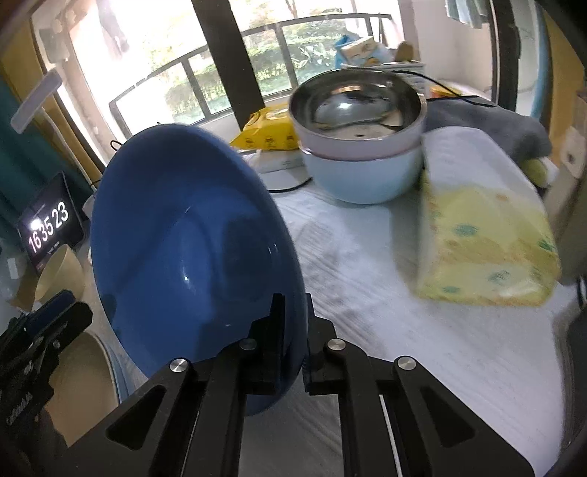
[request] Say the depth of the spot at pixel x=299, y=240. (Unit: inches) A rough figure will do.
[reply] Its depth is about 8in.
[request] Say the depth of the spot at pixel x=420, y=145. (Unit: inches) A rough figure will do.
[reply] Its depth is about 6in.
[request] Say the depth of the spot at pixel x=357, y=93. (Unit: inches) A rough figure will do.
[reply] Its depth is about 7in.
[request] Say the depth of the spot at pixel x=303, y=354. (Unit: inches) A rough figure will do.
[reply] Its depth is about 3in.
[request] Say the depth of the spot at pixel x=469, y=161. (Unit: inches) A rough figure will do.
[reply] Its depth is about 4in.
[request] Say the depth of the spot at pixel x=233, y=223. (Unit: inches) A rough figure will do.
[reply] Its depth is about 6in.
